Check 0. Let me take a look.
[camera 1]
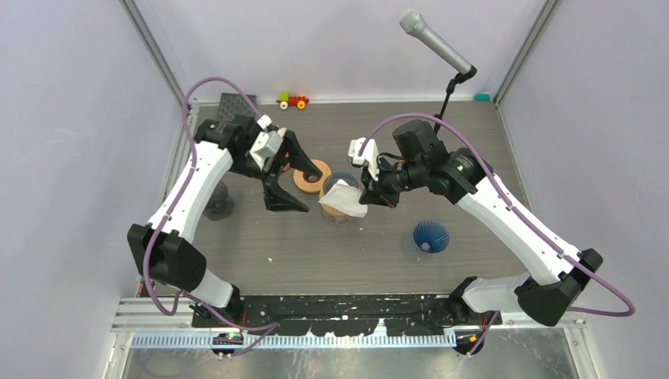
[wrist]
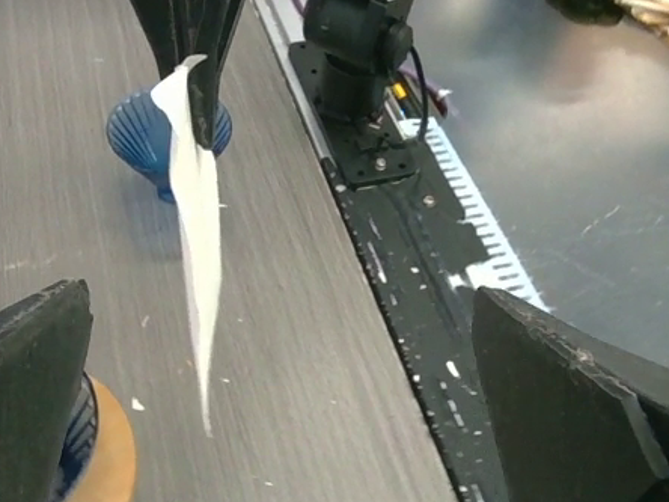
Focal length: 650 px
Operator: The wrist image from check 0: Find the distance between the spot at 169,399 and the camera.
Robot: 0.452 m
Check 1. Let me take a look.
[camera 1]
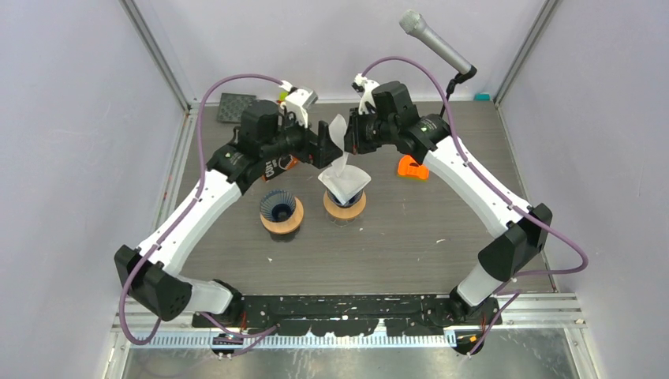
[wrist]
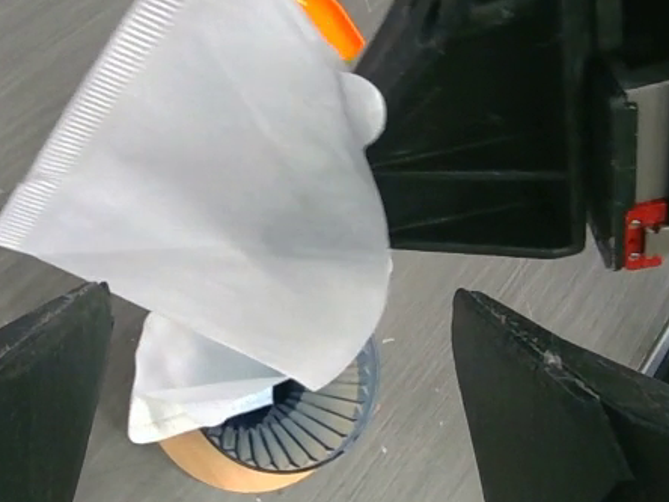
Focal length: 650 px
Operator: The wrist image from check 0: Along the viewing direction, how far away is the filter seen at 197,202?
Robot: 0.224 m
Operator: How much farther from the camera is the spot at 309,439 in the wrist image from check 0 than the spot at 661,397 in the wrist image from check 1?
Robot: 0.362 m
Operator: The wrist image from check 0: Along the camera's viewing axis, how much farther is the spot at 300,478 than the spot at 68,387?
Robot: 0.300 m
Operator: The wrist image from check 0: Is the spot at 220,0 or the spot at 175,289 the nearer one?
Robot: the spot at 220,0
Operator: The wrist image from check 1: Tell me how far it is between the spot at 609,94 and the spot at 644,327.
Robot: 0.520 m
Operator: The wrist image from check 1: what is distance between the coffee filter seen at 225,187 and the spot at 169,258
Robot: 0.025 m
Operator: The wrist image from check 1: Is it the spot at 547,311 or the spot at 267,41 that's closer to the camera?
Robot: the spot at 267,41
